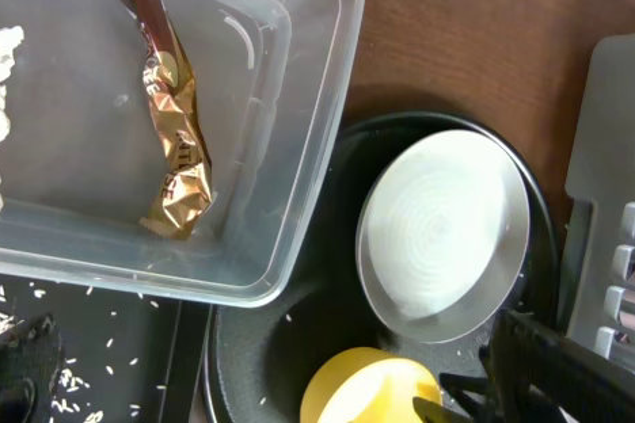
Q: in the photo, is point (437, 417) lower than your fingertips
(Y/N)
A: Y
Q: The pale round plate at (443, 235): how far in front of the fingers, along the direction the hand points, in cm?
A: ~26.6 cm
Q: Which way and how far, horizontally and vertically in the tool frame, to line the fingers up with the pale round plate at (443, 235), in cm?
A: right: 14.9 cm, down: 14.8 cm
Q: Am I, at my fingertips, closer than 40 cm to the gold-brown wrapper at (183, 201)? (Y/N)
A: Y
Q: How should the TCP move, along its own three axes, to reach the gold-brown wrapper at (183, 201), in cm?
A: left: 5.9 cm, down: 6.2 cm, forward: 17.2 cm
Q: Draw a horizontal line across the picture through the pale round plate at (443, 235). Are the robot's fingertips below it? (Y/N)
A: Y
